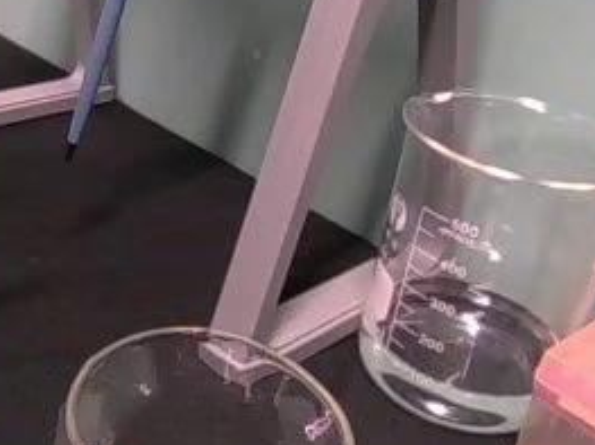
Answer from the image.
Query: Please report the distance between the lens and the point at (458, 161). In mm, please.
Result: 332 millimetres
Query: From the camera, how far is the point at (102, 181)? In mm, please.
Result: 518 millimetres
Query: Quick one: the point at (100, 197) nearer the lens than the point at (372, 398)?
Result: no
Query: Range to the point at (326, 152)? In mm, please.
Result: 353 millimetres
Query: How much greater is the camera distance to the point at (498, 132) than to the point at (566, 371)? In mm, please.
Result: 58 millimetres
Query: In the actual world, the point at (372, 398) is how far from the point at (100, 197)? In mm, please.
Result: 199 millimetres
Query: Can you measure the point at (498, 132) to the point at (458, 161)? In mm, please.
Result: 80 millimetres
